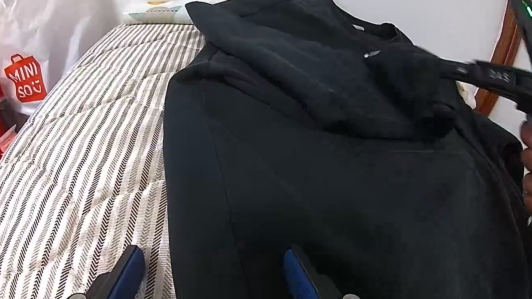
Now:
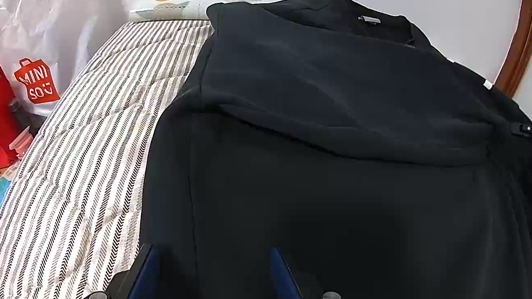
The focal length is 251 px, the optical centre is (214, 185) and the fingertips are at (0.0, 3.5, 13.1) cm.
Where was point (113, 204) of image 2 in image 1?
[103, 186]
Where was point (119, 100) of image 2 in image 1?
[111, 92]
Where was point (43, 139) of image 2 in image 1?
[32, 126]
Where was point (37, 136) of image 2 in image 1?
[25, 125]
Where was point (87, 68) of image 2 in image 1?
[79, 63]
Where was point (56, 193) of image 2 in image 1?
[42, 176]
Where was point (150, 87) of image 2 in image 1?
[142, 81]
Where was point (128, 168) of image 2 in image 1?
[119, 153]
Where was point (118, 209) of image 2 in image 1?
[108, 191]
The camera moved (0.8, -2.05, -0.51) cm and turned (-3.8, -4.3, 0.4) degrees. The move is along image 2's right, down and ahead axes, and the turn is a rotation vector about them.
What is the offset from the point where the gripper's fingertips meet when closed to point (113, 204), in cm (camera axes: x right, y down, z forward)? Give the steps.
Match in image 1: (103, 186)
Lens distortion: small
Without the rotation = (103, 186) rotated by (3.8, 4.3, -0.4) degrees = (125, 170)
Parallax in y = 170 − 204 = -34 px
Pixels from centre = 170 − 185 = -15 px
Depth = (focal length × move down − pixels from centre × move ahead) ÷ parallax = (251 × (-2.05) − (-15) × (-0.51)) ÷ (-34) = (-514.55 − 7.65) ÷ (-34) = -522.2 ÷ (-34) = 15.4 cm
Right of the camera ≈ -6.6 cm
Down from the camera ≈ 1.3 cm
Offset = (right, down, depth) − fingertips = (-6.6, 1.3, 15.4) − (0.0, 3.5, 13.1) = (-6.6, -2.2, 2.3) cm
Is that point where the fingertips would close? no
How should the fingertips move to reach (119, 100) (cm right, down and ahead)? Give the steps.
Match in image 1: (111, 92)
Lens distortion: too large to triangulate
Depth ≈ 21.2 cm
Right of the camera ≈ -8.7 cm
Down from the camera ≈ -7.8 cm
Offset = (right, down, depth) − fingertips = (-8.7, -7.8, 21.2) − (0.0, 3.5, 13.1) = (-8.7, -11.3, 8.1) cm
Is that point where the fingertips would close? no
